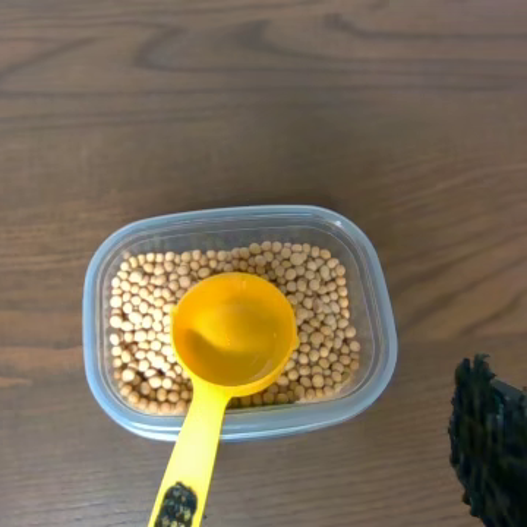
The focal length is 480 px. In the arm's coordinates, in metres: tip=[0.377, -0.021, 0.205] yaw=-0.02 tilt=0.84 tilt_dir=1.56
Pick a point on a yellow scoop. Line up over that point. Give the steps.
Yellow scoop: pixel (233, 314)
Going straight down, the gripper lands at: (199, 453)
Offset right in the image: about 0.018 m
Offset up in the image: about 0.071 m
Image right, in the arm's axes = (cos(yaw), sin(yaw)) = (cos(-0.02), sin(-0.02)) = (1.000, -0.020)
Image up, in the arm's axes = (-sin(yaw), cos(yaw)) = (0.020, 1.000)
Move = offset right * image right + offset up * image up = 0.018 * (1.000, -0.020) + 0.071 * (0.020, 1.000) = (0.019, 0.071) m
Goal = tip + move = (0.377, -0.021) + (0.019, 0.071) = (0.396, 0.050) m
Length of the move = sqrt(0.019^2 + 0.071^2) = 0.073 m
Lined up before moving (within 0.02 m)? 0.073 >= 0.02, so no
